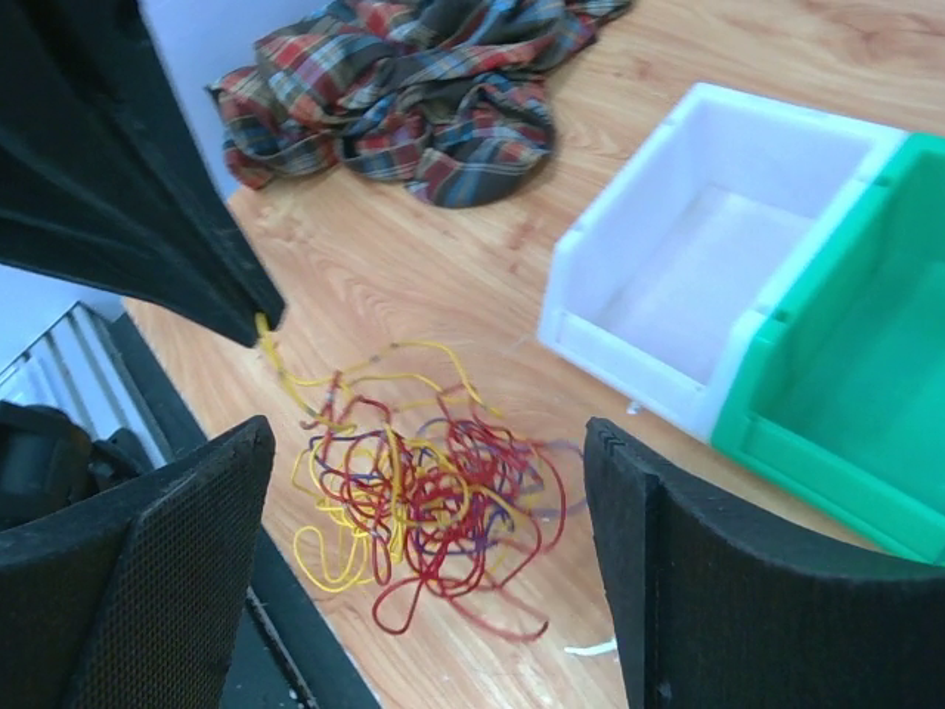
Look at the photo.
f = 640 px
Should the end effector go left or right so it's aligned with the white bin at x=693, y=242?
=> Right
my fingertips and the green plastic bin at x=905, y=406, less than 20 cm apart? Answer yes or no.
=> No
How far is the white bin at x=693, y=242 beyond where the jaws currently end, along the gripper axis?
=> Around 24.7 cm
